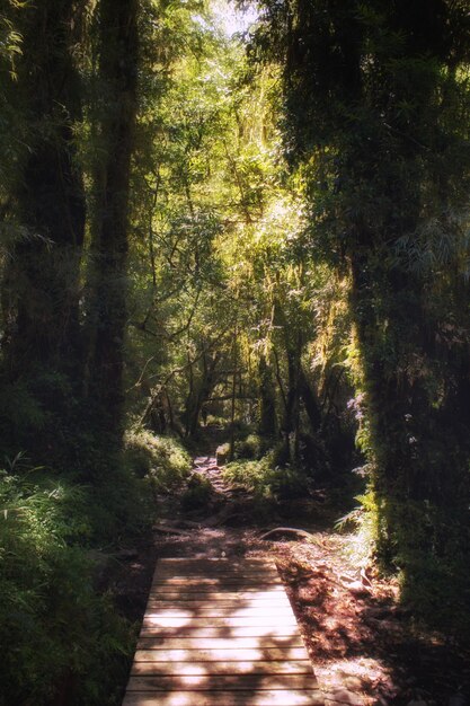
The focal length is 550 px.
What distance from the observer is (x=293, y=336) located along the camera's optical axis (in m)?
15.3

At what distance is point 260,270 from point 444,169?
651cm

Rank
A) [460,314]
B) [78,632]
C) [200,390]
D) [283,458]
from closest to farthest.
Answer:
[78,632] → [460,314] → [283,458] → [200,390]

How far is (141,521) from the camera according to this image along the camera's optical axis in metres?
9.72

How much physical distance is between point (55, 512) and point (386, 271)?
5.20m

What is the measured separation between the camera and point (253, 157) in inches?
459

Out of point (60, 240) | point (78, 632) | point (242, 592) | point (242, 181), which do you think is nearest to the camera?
point (78, 632)

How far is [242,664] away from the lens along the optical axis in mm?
4395

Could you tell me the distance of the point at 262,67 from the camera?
32.6 ft

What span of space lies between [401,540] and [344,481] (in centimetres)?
749

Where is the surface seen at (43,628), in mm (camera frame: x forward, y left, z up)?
(4266, 1482, -2132)

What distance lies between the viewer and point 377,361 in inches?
320

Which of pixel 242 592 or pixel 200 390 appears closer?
pixel 242 592

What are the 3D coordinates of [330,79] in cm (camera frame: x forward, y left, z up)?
(823, -143, 408)

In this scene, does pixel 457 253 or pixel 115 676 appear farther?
pixel 457 253

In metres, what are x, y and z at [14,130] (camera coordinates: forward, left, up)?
(7.14, 2.86, 2.88)

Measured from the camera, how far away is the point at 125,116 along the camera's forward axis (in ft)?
34.6

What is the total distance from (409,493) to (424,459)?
55cm

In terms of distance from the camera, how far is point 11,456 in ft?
25.8

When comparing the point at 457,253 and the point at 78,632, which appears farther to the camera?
the point at 457,253

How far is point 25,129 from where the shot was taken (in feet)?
24.7

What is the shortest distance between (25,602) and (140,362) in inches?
500

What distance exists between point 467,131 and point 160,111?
8087 millimetres
